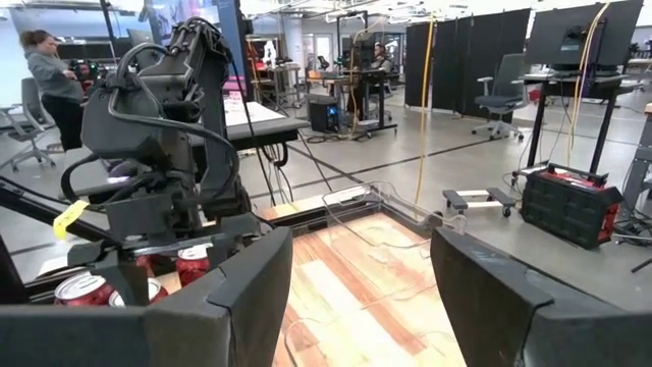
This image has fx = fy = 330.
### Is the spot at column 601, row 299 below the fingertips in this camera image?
yes

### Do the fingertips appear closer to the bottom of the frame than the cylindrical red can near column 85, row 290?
no

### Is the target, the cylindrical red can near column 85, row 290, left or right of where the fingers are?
left

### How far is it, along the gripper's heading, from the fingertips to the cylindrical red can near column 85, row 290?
23.2 centimetres

